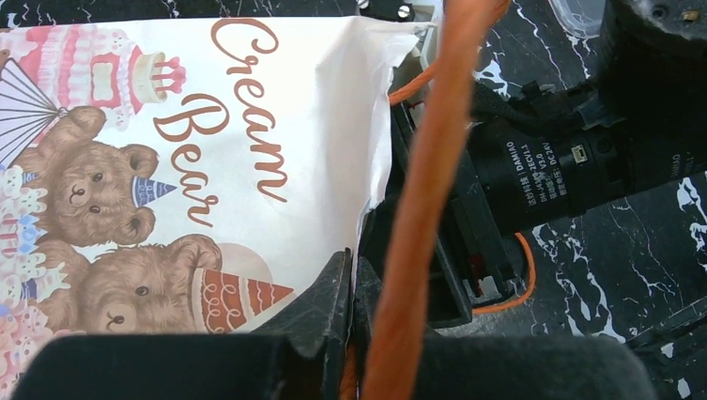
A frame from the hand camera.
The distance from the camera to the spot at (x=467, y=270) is 6.9 inches.
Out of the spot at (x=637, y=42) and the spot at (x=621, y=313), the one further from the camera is the spot at (x=621, y=313).
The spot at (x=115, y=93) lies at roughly 10.6 inches from the camera.
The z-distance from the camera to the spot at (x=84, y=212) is 9.5 inches.
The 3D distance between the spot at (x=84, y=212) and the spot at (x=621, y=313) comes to 15.1 inches.
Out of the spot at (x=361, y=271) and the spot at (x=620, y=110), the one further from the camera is the spot at (x=620, y=110).
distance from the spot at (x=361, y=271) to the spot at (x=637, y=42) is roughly 4.3 inches
